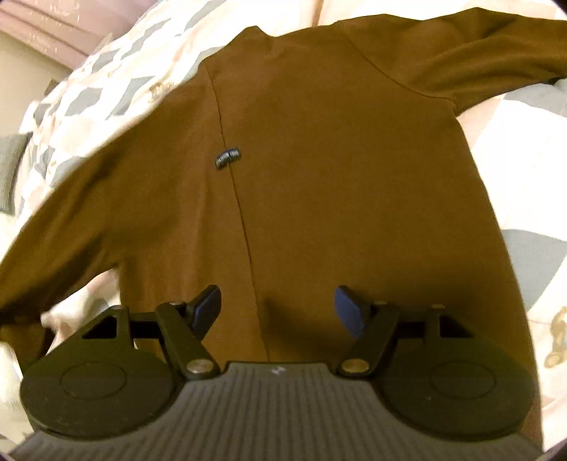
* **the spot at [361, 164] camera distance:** 7.8 inches.
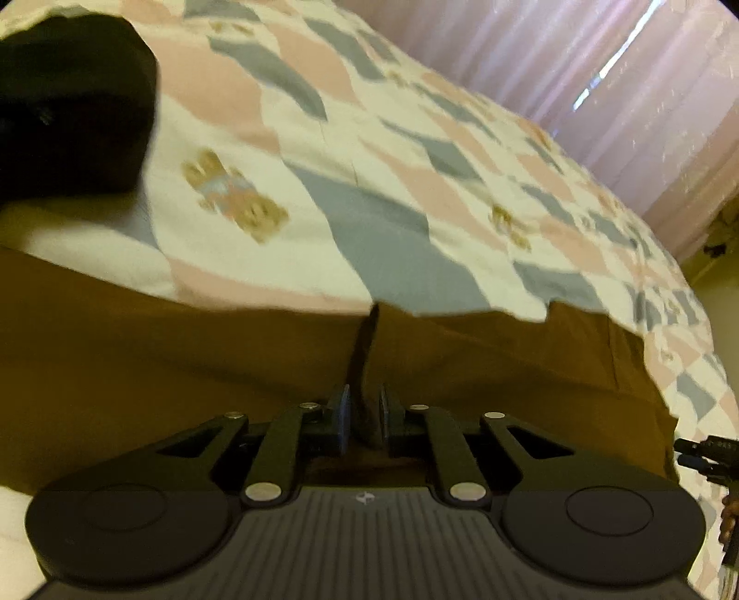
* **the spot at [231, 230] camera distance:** 7.5 inches.
